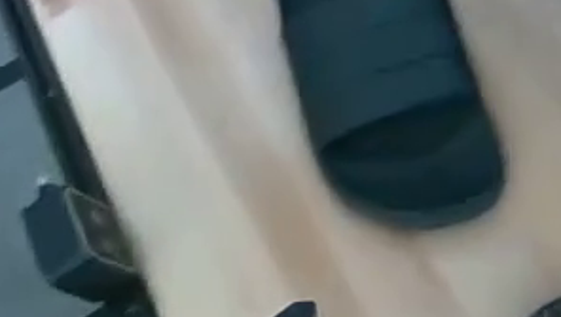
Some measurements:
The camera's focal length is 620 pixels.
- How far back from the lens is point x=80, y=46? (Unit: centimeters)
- 43.2 cm
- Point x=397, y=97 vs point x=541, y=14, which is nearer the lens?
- point x=397, y=97
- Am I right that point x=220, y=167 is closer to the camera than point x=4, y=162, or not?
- yes
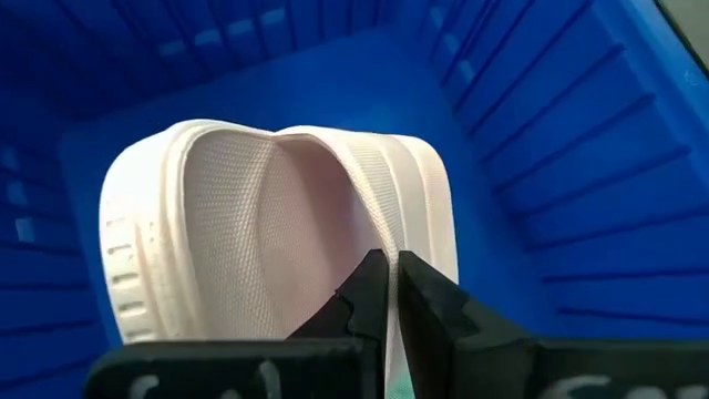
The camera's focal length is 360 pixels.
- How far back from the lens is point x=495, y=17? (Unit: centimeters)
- 27.7 cm
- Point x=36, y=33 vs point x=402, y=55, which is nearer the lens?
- point x=36, y=33
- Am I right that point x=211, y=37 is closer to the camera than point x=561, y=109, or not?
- no
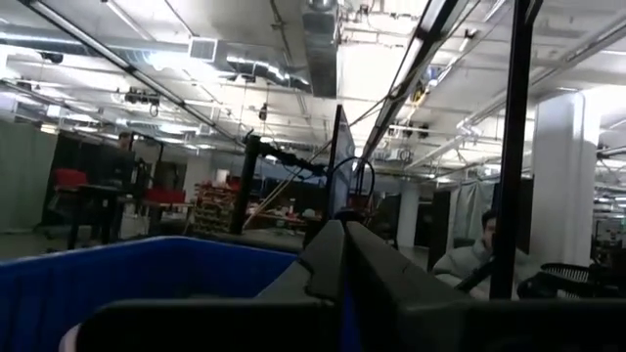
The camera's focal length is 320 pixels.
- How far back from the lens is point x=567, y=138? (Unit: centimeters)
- 300.1 cm
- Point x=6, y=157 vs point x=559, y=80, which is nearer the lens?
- point x=559, y=80
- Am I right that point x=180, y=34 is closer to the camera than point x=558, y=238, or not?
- no
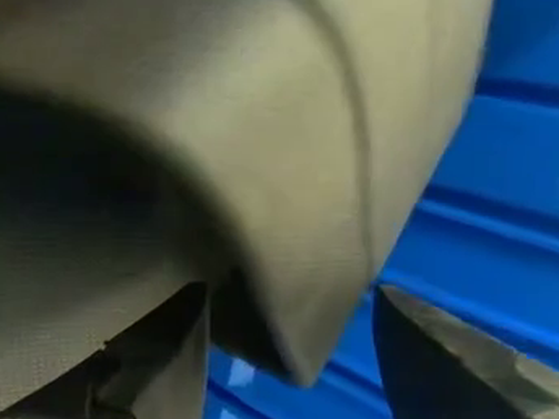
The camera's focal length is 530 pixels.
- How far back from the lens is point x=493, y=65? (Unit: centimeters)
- 15.0 cm
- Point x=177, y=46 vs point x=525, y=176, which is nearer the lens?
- point x=177, y=46
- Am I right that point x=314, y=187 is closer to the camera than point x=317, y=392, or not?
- yes
